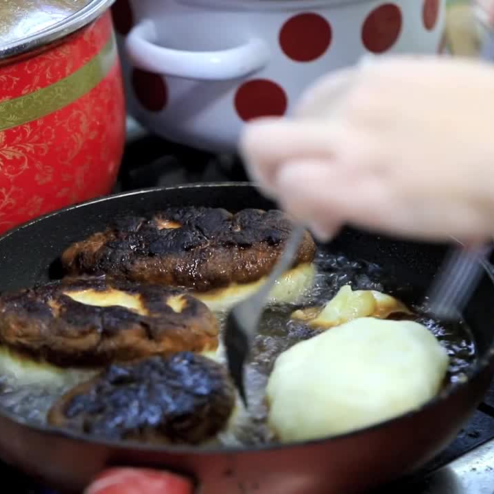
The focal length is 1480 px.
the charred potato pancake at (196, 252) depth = 0.789 m.
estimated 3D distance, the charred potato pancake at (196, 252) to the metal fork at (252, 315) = 0.113 m.
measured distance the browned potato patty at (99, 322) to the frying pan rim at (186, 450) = 0.118 m.
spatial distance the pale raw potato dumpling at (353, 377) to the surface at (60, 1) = 0.314 m.
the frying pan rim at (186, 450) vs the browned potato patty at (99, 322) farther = The browned potato patty.
